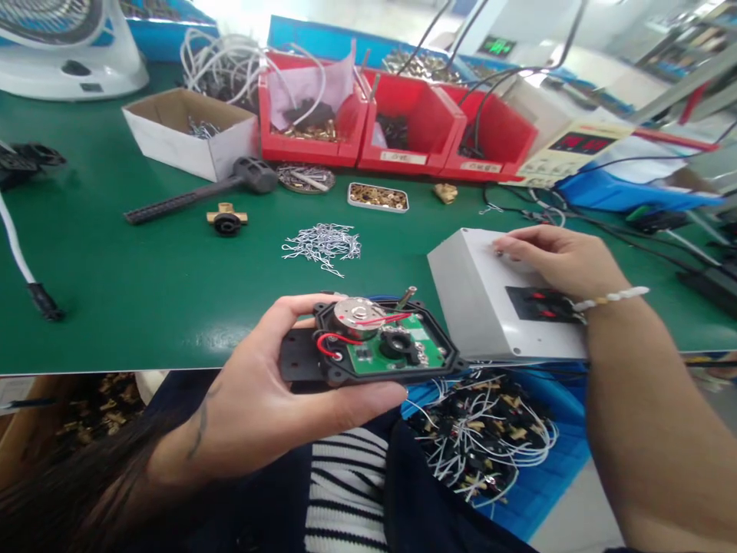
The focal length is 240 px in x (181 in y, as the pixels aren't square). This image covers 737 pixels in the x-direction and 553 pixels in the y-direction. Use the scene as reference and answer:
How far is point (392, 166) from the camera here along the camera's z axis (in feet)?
1.510

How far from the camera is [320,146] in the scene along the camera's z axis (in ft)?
1.290

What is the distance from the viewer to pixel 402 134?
576 millimetres

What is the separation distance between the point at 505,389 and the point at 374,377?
3.412ft

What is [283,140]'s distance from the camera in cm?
36.6

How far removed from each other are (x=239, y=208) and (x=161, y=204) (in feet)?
0.317

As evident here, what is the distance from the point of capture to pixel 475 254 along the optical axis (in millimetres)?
317

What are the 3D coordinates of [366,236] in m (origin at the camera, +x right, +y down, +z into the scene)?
(-0.008, -0.078, 0.376)

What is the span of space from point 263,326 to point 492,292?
0.245 metres

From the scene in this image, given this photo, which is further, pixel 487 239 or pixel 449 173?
pixel 449 173

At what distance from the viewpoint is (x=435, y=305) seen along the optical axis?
0.346m

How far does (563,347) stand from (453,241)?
0.181m

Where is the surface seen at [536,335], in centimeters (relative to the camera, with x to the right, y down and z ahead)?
(15.3, 7.6, 26.7)

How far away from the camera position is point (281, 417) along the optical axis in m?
0.093

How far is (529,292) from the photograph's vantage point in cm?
28.6

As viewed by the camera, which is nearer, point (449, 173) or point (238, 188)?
point (238, 188)

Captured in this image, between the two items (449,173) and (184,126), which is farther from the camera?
(449,173)

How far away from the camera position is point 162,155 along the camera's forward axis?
31.1cm

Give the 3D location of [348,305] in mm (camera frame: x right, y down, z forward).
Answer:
(-11, 19, 117)

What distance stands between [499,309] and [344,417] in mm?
228

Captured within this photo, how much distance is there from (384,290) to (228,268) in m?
0.206
